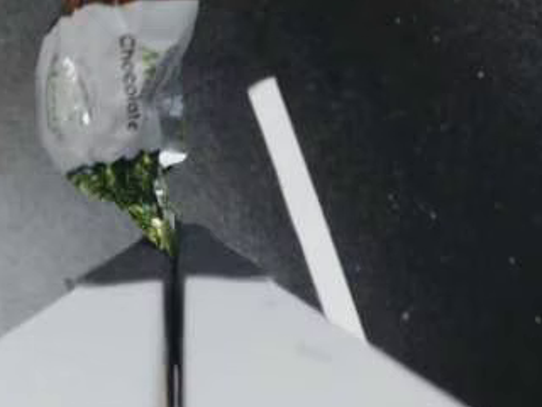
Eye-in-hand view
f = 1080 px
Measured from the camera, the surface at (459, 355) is 314 millimetres away.
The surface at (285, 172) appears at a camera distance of 334 millimetres.
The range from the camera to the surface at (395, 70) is 333 millimetres.
